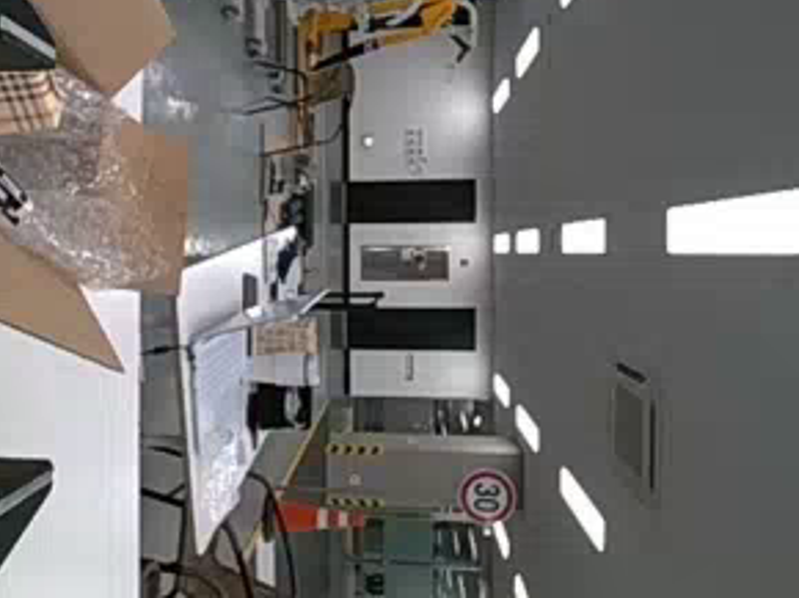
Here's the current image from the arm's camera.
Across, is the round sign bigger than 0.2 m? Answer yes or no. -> yes
